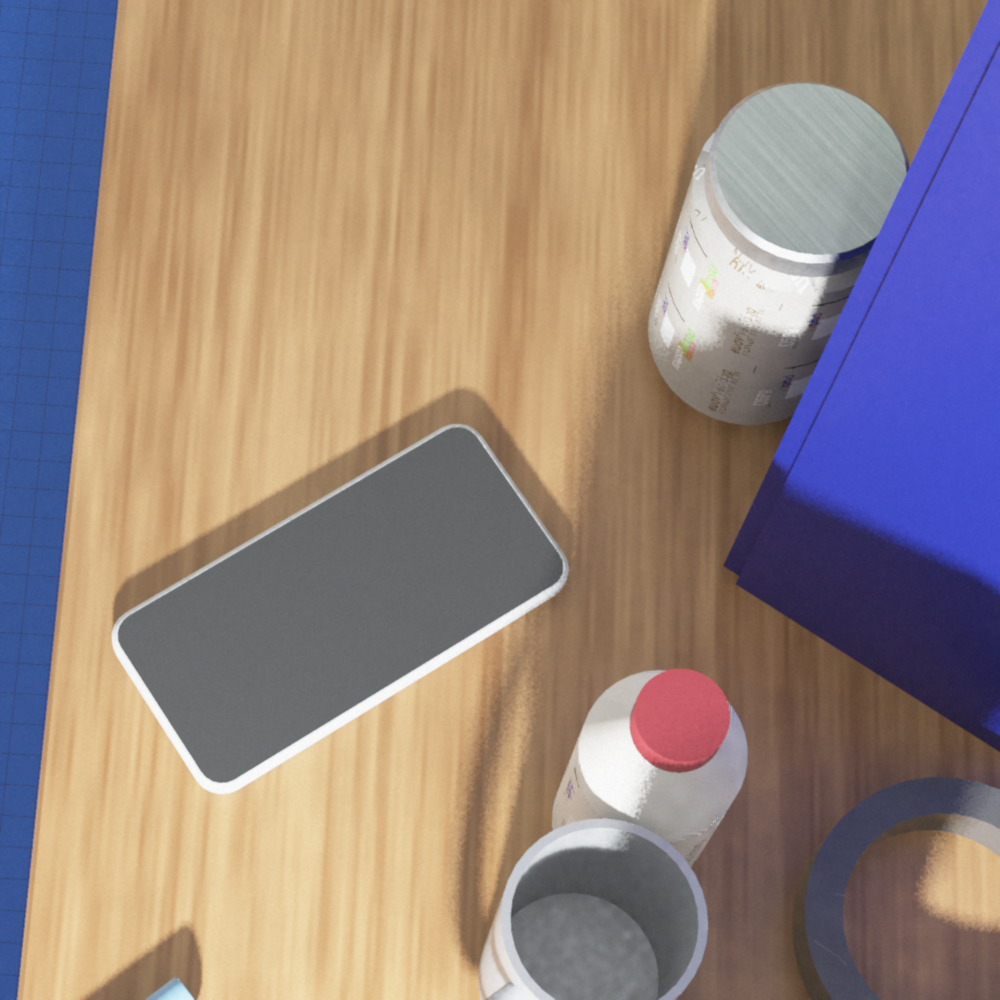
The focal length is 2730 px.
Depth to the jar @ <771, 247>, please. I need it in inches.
roughly 35.5 inches
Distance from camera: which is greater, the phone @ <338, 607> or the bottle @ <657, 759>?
the phone
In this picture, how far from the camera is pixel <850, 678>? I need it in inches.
roughly 39.3 inches
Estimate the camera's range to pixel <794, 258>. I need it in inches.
roughly 35.5 inches
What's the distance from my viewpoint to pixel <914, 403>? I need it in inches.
roughly 32.0 inches
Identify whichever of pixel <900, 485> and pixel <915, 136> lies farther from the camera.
pixel <915, 136>
